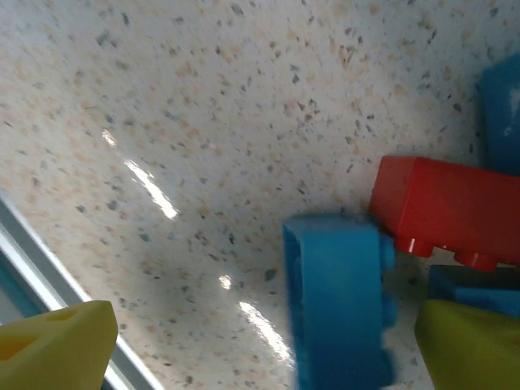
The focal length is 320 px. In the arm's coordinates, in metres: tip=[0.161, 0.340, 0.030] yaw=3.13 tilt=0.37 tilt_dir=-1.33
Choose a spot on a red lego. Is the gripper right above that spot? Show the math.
Red lego: pixel (459, 209)
Spot straight below the gripper: (271, 289)
Offset right in the picture ~ 0.047 m
Offset up in the picture ~ 0.033 m
Picture right, in the arm's axes = (cos(yaw), sin(yaw)) = (cos(3.13), sin(3.13)) = (-1.000, 0.012)
Picture up, in the arm's axes = (-sin(yaw), cos(yaw)) = (-0.012, -1.000)
Move = offset right * picture right + offset up * picture up = 0.047 * (-1.000, 0.012) + 0.033 * (-0.012, -1.000) = (-0.047, -0.032) m
Target = tip + move = (0.161, 0.340) + (-0.047, -0.032) = (0.114, 0.308) m
Length of the move = sqrt((-0.047)**2 + (-0.032)**2) = 0.057 m
Lined up (within 0.02 m)? 0.057 >= 0.02, so no
